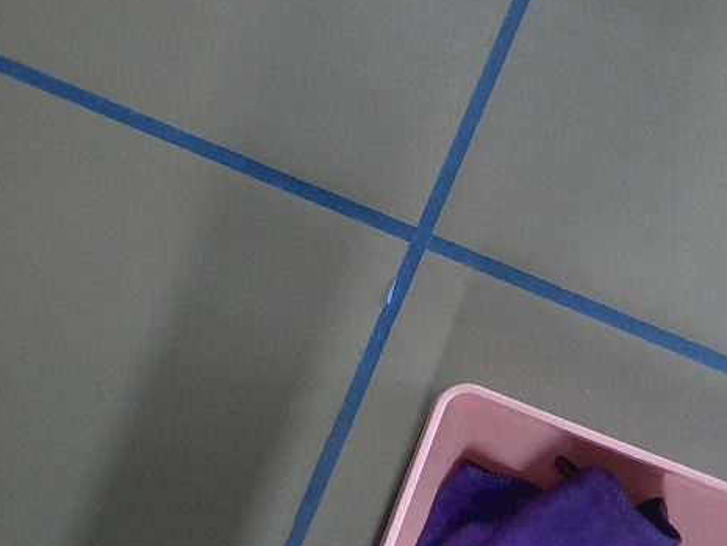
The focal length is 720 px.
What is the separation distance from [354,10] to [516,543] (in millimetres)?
326

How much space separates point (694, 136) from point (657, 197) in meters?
0.046

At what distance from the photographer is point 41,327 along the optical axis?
43.9 centimetres

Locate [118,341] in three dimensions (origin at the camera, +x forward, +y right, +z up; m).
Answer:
(0.437, -0.146, -0.041)

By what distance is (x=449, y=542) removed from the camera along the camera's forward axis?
396 millimetres

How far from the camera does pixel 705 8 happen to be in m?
0.445

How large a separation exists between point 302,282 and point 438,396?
106 millimetres

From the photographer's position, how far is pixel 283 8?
1.477ft

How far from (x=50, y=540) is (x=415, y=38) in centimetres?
37.0

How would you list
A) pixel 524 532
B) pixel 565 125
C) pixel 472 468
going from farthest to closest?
pixel 565 125 > pixel 472 468 > pixel 524 532

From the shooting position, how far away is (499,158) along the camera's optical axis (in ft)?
1.445

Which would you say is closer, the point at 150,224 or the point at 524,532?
the point at 524,532

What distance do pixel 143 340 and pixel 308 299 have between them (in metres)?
0.101

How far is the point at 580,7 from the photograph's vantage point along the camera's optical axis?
0.446 meters

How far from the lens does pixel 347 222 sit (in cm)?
43.9

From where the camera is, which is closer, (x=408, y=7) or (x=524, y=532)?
(x=524, y=532)

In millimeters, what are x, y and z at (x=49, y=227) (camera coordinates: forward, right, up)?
(443, -189, 27)

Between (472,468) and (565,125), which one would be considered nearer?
(472,468)

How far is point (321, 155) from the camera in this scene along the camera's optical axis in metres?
0.443

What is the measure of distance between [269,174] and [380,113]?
0.078 meters

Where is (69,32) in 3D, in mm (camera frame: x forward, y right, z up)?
(452, -181, 149)

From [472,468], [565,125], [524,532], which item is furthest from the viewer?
[565,125]

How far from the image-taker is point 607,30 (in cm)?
44.5
